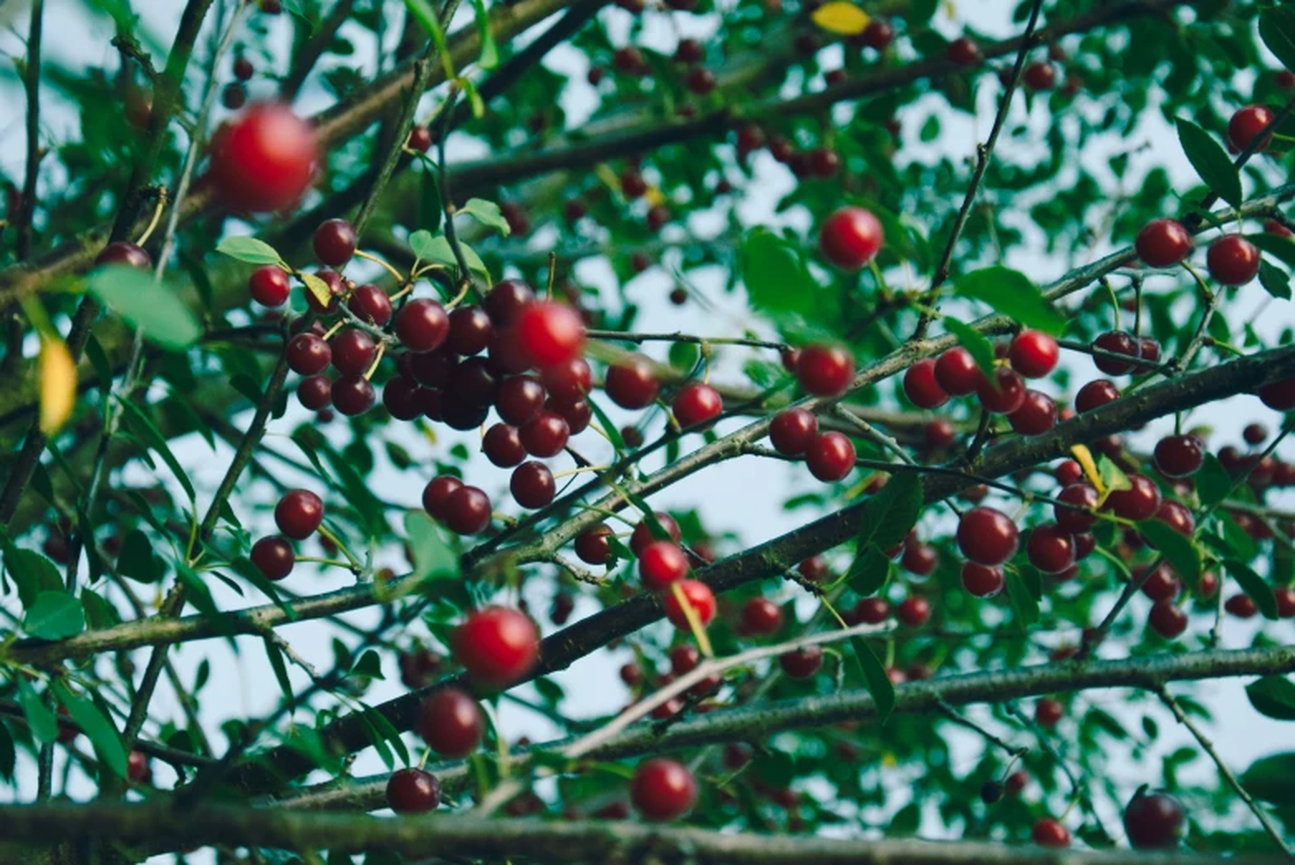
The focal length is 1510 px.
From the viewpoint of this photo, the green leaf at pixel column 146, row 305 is 36 cm away.
